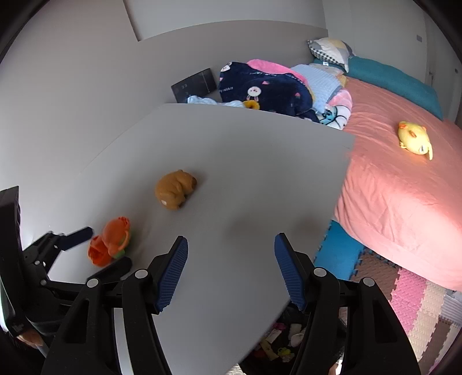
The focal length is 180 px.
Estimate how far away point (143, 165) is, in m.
0.261
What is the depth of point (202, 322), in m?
0.113
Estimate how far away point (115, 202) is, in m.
0.222
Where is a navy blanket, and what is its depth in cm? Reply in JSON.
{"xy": [283, 94], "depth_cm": 39.7}
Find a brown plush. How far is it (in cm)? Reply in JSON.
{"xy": [172, 190], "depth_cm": 17.2}
